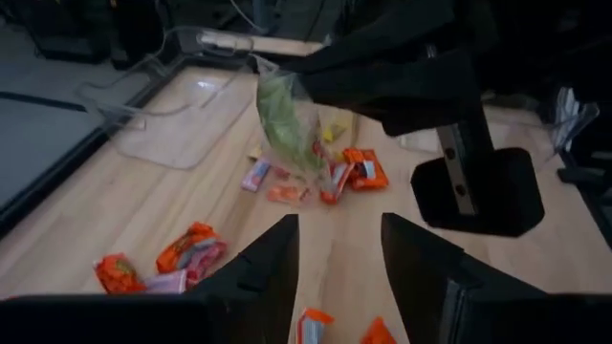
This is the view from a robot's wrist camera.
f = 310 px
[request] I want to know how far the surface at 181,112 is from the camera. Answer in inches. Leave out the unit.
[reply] 21.6
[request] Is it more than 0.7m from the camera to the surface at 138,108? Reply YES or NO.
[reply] NO.
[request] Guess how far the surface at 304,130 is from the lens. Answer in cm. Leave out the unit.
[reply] 12.2
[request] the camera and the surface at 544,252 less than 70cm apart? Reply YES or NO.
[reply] YES.
